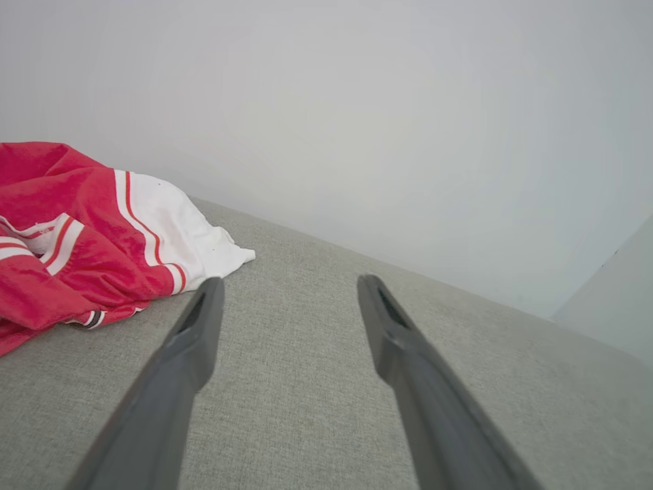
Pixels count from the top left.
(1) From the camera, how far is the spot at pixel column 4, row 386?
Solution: Approx. 171 millimeters.
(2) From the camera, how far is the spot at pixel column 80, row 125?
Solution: Approx. 499 millimeters.
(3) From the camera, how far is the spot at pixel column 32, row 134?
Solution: Approx. 499 millimeters.
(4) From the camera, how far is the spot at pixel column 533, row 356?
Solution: Approx. 394 millimeters.
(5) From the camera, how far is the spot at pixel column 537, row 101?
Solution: Approx. 550 millimeters.
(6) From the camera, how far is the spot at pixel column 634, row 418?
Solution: Approx. 376 millimeters.
